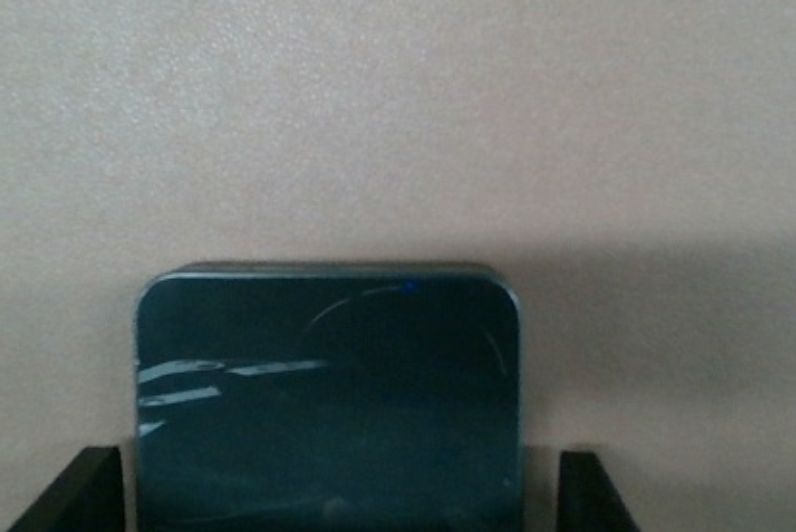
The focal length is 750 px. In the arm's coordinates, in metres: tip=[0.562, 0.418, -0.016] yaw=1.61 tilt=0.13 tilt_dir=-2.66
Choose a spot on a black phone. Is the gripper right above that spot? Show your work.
Black phone: pixel (327, 446)
Spot straight below the gripper: (347, 469)
Error right in the image ≈ -0.001 m
Error up in the image ≈ 0.013 m
Image right, in the arm's axes = (cos(yaw), sin(yaw)) = (cos(1.61), sin(1.61)) = (-0.039, 0.999)
Image up, in the arm's axes = (-sin(yaw), cos(yaw)) = (-0.999, -0.039)
Move = error right × image right + error up × image up = -0.001 × (-0.039, 0.999) + 0.013 × (-0.999, -0.039) = (-0.013, -0.002) m
Target = tip + move = (0.562, 0.418) + (-0.013, -0.002) = (0.549, 0.416) m
Distance to move = √((-0.013)² + (-0.002)²) = 0.013 m
Lined up (within 0.02 m)? 0.013 < 0.02, so yes
